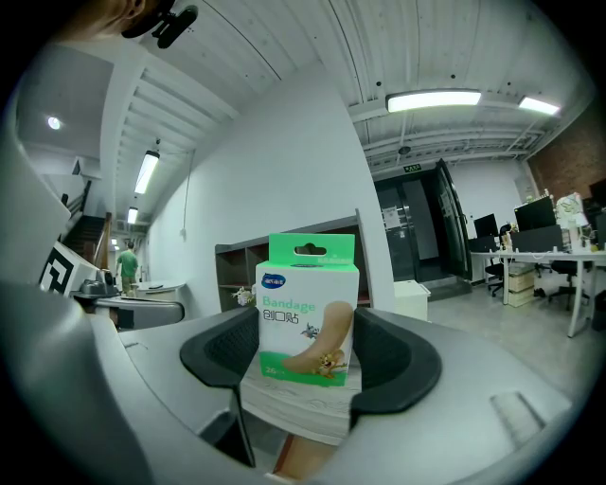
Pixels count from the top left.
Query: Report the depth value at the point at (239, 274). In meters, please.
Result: 0.873 m
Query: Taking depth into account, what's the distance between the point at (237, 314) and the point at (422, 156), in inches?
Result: 141.6 in
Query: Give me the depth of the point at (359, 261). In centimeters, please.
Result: 56.8 cm
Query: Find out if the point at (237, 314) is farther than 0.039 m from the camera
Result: Yes
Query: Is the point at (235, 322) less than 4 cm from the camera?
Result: No
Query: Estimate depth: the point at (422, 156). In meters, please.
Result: 2.136 m
